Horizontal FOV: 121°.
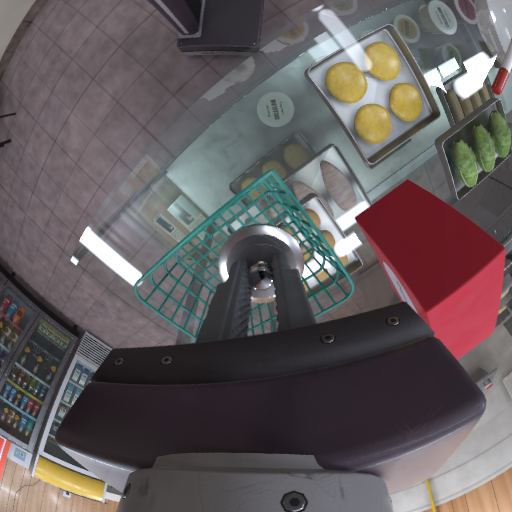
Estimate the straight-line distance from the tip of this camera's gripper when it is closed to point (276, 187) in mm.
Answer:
78

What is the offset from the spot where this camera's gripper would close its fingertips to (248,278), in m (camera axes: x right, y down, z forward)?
(-0.010, 0.004, -0.016)

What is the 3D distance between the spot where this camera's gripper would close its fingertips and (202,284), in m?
0.167

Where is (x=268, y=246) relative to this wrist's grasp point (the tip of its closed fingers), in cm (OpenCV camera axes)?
(0.5, -1.8, -0.7)

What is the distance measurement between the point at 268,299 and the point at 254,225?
0.207 ft

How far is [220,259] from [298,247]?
2.38 inches

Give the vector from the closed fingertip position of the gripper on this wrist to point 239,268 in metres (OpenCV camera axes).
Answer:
(-0.016, -0.003, -0.019)

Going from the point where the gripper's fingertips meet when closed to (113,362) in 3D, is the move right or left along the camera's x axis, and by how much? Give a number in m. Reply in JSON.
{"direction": "left", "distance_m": 0.056}

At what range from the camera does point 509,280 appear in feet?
3.099

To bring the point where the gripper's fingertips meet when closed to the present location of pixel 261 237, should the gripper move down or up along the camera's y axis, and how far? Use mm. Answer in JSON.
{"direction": "up", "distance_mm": 25}

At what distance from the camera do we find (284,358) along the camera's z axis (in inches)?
2.42

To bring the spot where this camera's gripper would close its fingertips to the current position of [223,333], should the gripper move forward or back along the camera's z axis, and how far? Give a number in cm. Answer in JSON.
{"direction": "back", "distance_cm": 8.7}

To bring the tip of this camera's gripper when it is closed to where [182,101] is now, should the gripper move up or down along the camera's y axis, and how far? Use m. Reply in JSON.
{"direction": "up", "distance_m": 0.976}

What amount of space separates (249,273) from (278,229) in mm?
39

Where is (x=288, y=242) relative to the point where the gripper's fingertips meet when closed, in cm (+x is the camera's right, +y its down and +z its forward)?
(2.0, -2.1, -0.7)

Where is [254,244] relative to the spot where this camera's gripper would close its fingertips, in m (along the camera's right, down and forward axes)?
(-0.005, -0.020, -0.007)

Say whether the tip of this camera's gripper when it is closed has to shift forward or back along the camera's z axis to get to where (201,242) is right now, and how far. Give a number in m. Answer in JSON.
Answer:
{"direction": "forward", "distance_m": 0.109}

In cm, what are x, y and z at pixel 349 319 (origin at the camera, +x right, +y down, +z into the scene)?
(2.9, 2.0, 7.0)

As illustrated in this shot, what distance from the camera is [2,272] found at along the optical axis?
1.754 metres

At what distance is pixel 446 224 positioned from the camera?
0.177 meters
